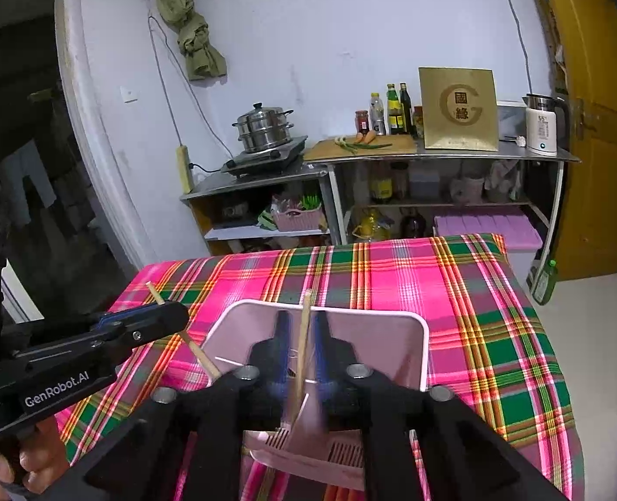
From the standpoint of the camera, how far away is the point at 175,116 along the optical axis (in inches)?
43.18

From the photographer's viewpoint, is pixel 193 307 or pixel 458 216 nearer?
pixel 193 307

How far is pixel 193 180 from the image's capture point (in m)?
1.255

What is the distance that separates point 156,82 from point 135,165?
17.32 inches

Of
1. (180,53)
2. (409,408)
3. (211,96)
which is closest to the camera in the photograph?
(409,408)

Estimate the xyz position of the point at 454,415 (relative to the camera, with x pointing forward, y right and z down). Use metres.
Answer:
(0.057, 0.042, 0.046)

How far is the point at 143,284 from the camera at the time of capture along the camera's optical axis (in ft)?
1.728

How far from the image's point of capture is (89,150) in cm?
78.6

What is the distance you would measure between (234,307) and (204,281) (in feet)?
1.059

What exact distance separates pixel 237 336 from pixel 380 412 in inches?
6.21

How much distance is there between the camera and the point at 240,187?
109.4cm

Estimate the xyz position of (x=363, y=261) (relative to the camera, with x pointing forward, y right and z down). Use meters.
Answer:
(0.444, 0.092, 0.019)

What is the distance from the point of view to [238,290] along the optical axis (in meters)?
0.444

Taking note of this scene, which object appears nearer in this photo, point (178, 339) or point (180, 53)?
point (178, 339)

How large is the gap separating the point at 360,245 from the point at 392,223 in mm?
1001

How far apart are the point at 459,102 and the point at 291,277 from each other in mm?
825

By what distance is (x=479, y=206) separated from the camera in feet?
3.913

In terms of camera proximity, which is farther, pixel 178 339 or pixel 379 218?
pixel 379 218

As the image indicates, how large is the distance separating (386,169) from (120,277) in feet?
7.867

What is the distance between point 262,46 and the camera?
112.1 cm

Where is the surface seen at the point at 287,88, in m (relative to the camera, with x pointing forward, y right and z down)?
(1.244, -0.105, -0.866)

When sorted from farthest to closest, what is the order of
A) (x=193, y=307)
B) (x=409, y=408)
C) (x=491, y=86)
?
(x=491, y=86) → (x=193, y=307) → (x=409, y=408)

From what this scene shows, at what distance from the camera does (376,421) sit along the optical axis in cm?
5.8
